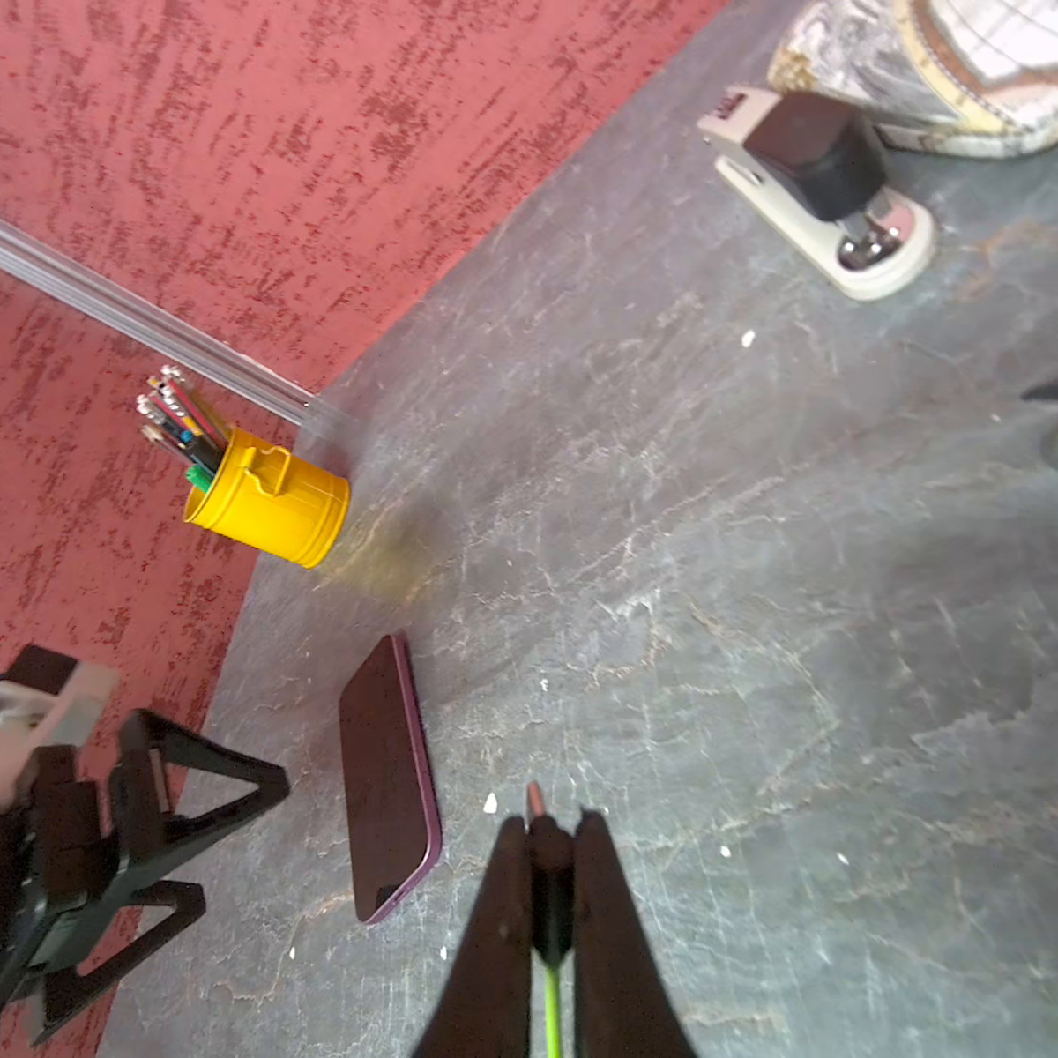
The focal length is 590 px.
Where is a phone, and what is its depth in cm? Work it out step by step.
Pixel: (384, 751)
Edge pixels: (377, 645), (401, 900)
Size in pixels = √((401 - 377)² + (900 - 645)²) = 256 px
True size ≈ 14.8 cm
Distance from the camera = focal length · true size / size in pixels = 590 · 14.8 / 256 = 34.1 cm
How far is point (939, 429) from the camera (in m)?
0.198
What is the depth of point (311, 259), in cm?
65.0
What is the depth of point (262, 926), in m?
0.413
